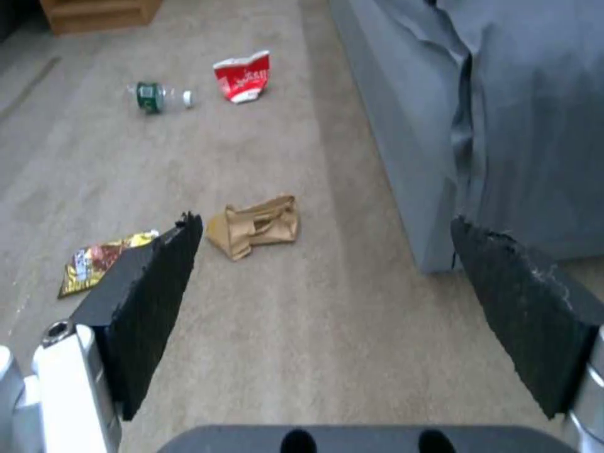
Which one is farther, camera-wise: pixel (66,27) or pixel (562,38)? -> pixel (66,27)
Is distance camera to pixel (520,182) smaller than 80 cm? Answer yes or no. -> Yes
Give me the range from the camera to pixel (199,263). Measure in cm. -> 58.0
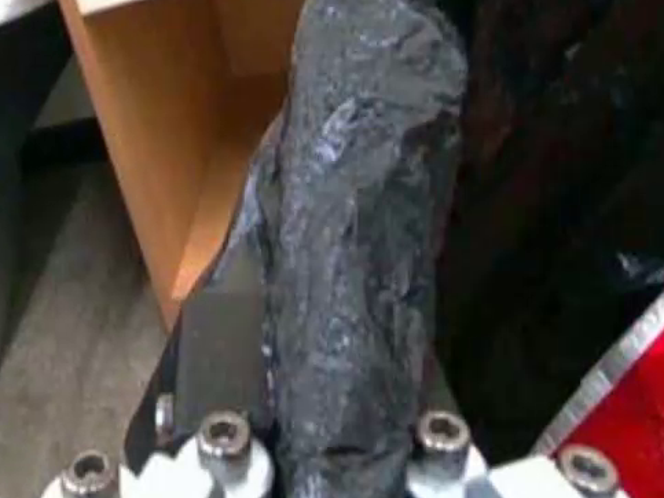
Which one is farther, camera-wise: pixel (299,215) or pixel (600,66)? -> pixel (600,66)
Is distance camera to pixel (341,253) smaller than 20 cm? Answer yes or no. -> Yes
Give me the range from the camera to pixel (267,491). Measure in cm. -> 8.9
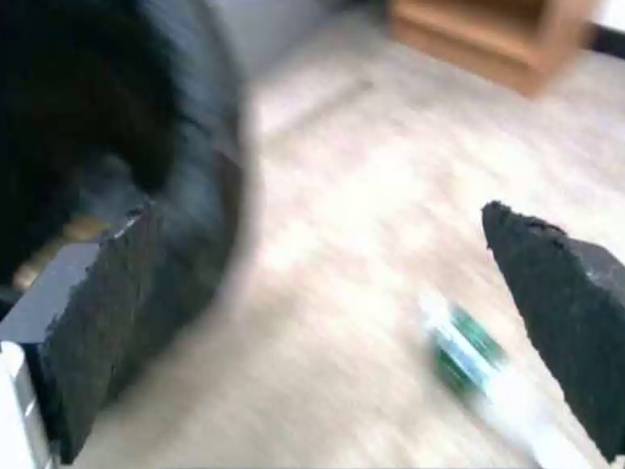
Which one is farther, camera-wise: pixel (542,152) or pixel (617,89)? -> pixel (617,89)
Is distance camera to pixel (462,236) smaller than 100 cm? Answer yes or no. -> Yes
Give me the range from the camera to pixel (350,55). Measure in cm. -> 98.8
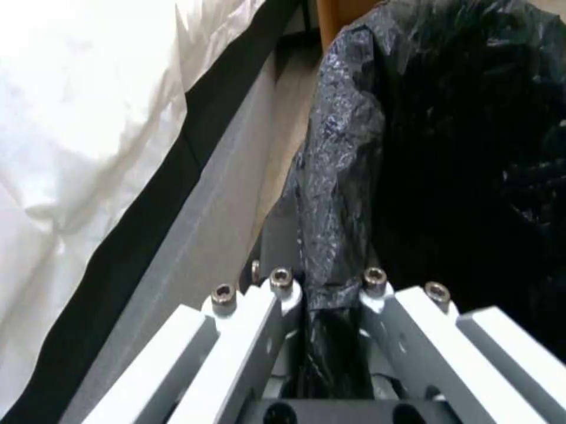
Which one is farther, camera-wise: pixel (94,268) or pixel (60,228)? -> pixel (94,268)
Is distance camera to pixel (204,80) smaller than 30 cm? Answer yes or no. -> No
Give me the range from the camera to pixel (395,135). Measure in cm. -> 16.4
